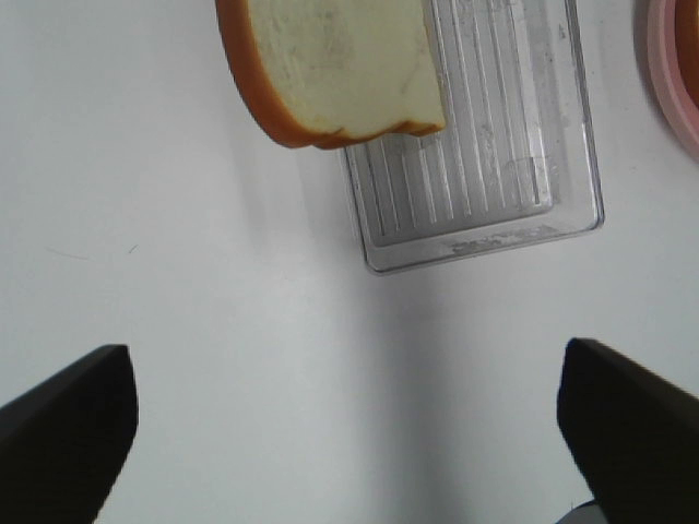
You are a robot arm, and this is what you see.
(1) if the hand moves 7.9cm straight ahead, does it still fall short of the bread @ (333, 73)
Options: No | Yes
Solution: Yes
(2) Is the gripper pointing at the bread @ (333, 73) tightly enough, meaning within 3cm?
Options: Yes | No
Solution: No
